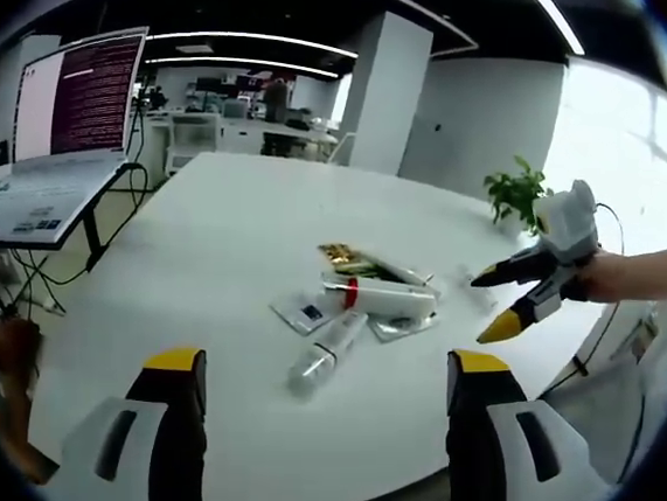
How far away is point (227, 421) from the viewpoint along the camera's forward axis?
168 millimetres

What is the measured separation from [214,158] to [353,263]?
31.38 inches

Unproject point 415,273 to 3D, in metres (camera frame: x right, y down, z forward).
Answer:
(0.141, 0.041, 0.409)

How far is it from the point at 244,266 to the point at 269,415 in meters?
0.234

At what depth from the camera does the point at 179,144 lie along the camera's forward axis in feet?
5.176

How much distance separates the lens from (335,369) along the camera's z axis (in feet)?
0.821

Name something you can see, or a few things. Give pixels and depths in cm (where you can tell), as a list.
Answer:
- red band (352,293)
- potted plant (518,190): 82.3 cm
- green-gold packet (351,257): 45.6 cm
- white table (216,231): 43.1 cm
- flat sachet (301,310): 31.6 cm
- small clear bottle (317,366)

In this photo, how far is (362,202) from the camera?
0.757 m

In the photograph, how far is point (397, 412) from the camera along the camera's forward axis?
21.3 centimetres

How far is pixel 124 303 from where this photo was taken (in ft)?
0.756

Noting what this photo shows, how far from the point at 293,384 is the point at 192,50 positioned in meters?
6.597

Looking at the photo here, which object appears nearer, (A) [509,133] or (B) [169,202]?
(B) [169,202]

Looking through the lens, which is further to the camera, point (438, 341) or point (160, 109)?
point (160, 109)

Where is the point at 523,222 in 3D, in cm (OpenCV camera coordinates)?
(83.9, -11.5, 84.7)

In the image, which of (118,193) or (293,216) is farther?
(118,193)

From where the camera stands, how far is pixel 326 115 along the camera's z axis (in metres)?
5.764

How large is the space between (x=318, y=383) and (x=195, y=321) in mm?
159

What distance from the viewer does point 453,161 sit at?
9.410 feet
